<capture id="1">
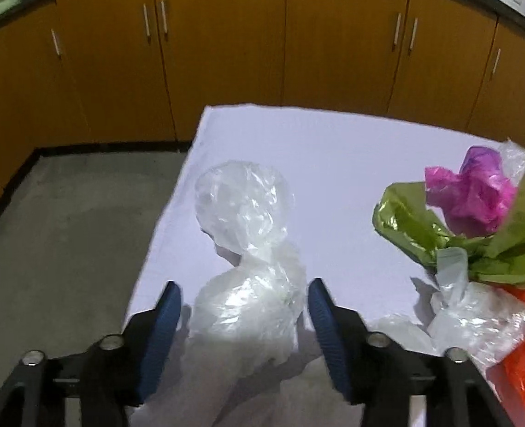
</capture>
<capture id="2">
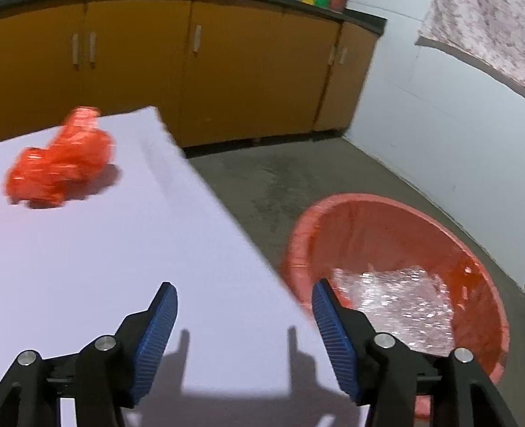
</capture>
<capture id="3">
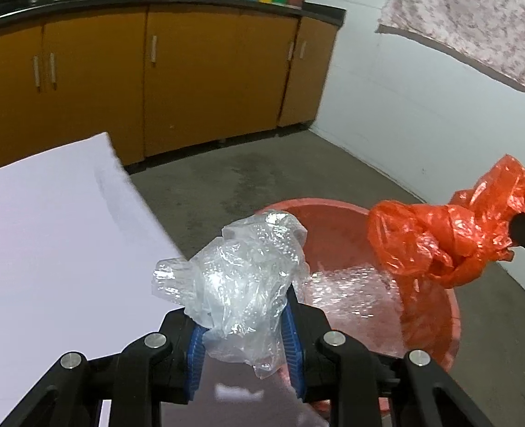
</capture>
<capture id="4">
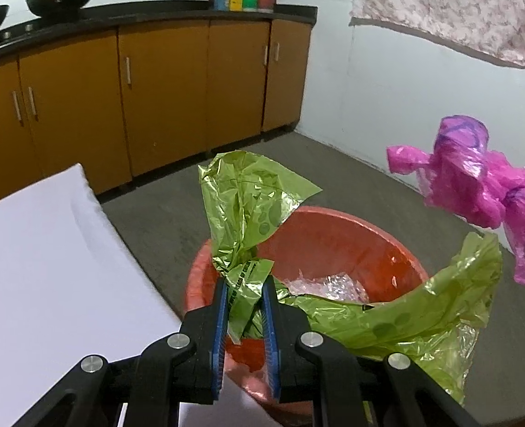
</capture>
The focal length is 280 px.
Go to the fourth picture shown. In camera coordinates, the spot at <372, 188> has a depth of 55.6 inches.
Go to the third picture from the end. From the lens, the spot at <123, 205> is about 9.5 inches away.
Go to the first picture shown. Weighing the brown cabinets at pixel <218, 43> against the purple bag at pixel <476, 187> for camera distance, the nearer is the purple bag.
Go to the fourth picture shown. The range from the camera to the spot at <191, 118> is 48.4 inches.
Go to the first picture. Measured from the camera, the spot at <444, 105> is 32.9 inches away.
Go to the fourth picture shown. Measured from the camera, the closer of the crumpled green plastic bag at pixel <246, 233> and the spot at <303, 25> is the crumpled green plastic bag at pixel <246, 233>.
